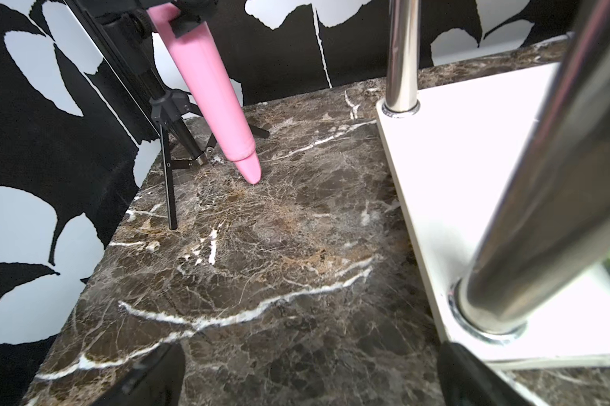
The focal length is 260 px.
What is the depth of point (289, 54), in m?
0.403
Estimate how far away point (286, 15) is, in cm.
36.9
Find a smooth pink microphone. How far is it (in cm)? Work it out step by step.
Position in the image: (194, 52)
Edges: (195, 99), (229, 81)
Size in pixels = √((229 − 195)² + (99 − 81)²) = 38 px
True size ≈ 3.0 cm
Depth = focal length × true size ÷ size in pixels = 260 × 3.0 ÷ 38 = 20.5 cm
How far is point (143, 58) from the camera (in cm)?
24.4
